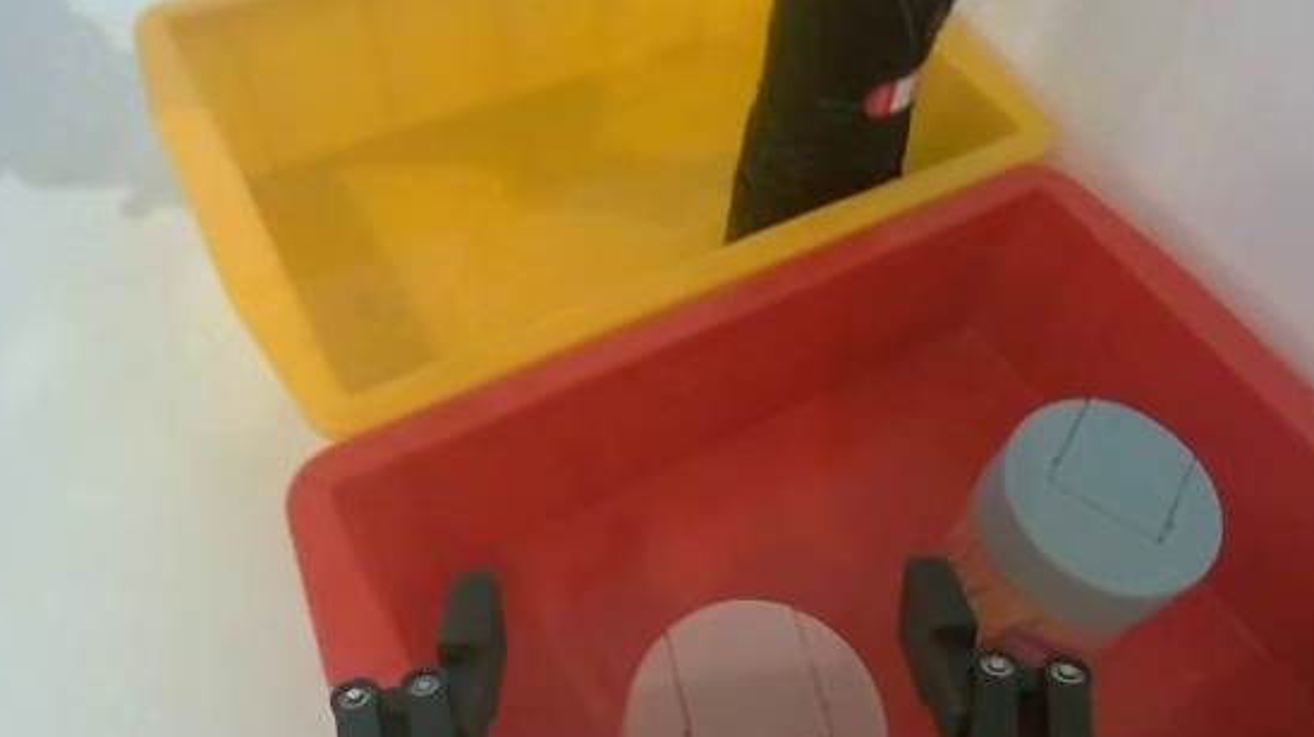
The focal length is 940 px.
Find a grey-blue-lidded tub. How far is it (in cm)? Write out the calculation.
Location: (1092, 518)
Edge pixels: (1017, 426), (1138, 622)
Size in pixels = sqrt((1138 - 1017)^2 + (622 - 426)^2) = 230 px
Real size ≈ 5.0 cm
Depth = focal length * real size / size in pixels = 940 * 5.0 / 230 = 20.4 cm
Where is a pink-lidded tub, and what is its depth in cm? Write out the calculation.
Location: (755, 714)
Edge pixels: (631, 692), (880, 700)
Size in pixels = sqrt((880 - 631)^2 + (700 - 692)^2) = 249 px
Real size ≈ 4.7 cm
Depth = focal length * real size / size in pixels = 940 * 4.7 / 249 = 17.7 cm
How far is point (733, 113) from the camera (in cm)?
38.4
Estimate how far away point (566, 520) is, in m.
0.280
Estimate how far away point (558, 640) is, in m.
0.263
